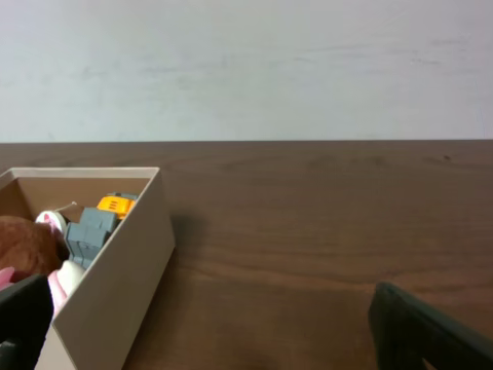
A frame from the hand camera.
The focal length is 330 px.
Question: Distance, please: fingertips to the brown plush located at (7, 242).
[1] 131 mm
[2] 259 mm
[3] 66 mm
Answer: 2

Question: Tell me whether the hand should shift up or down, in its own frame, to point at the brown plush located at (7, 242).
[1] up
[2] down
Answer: 2

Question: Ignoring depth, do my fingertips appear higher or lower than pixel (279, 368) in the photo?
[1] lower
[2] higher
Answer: 2

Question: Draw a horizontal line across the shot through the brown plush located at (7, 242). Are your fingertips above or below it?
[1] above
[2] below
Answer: 2

